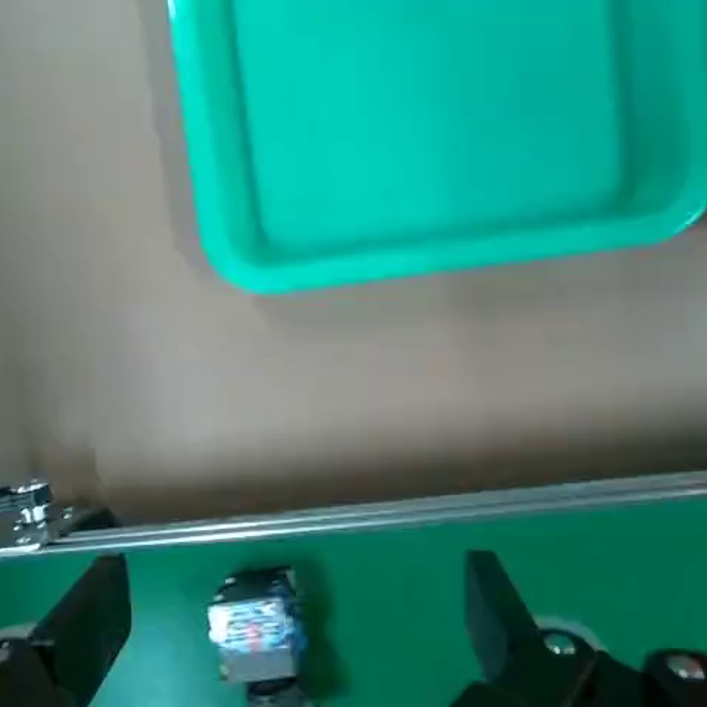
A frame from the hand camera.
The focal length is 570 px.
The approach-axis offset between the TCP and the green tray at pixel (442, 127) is 7.1 inches.
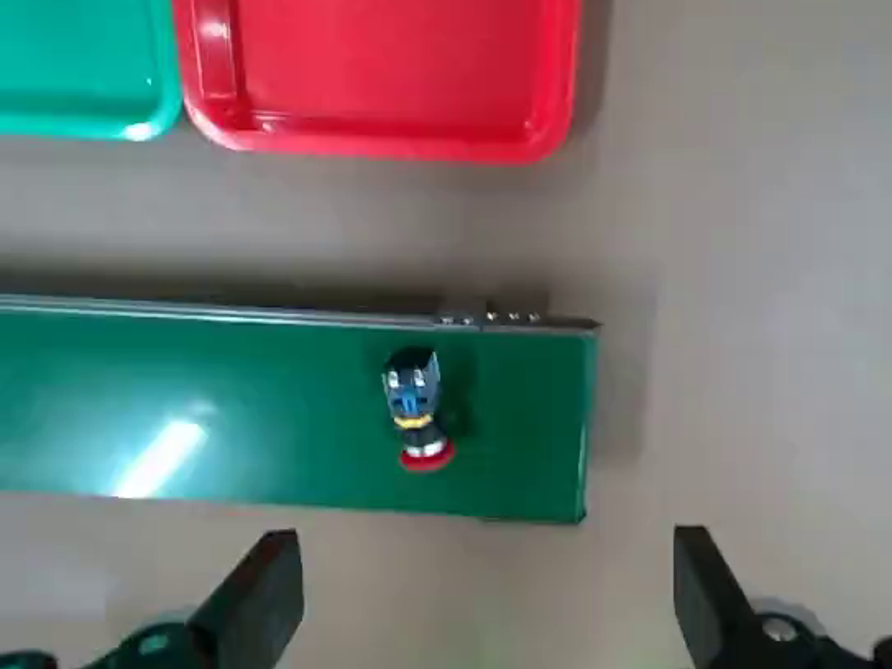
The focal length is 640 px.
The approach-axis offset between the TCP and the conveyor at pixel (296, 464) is 12.3 inches.
